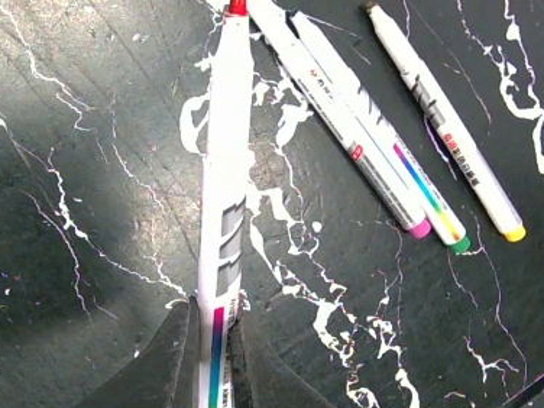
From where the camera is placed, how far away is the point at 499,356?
29.5cm

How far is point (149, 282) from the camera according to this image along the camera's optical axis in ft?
0.70

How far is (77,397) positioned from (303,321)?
0.10 metres

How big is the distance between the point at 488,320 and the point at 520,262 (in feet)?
0.11

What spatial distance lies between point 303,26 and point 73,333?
0.14 m

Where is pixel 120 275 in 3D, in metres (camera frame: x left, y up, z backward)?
(0.057, -0.027, -0.209)

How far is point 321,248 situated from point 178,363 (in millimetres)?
147

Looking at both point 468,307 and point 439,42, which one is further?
point 468,307

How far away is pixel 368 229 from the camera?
0.818ft

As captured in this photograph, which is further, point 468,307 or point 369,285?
point 468,307

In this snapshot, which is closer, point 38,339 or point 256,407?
point 256,407

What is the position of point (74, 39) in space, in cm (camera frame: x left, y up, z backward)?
(6.7, 5.5, -19.0)

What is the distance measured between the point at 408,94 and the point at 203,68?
9.0 cm

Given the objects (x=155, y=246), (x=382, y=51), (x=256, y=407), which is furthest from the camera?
(x=382, y=51)

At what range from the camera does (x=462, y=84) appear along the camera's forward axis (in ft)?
0.84

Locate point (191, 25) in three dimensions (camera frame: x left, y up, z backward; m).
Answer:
(0.029, 0.063, -0.205)

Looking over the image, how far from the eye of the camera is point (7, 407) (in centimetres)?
19.9

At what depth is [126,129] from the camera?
201 mm

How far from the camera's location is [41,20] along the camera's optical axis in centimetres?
18.5

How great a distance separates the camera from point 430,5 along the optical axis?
0.24 metres

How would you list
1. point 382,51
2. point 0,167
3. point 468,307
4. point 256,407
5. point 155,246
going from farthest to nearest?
1. point 468,307
2. point 382,51
3. point 155,246
4. point 0,167
5. point 256,407

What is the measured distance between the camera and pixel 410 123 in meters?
0.25

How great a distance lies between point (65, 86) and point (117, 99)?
0.02 metres
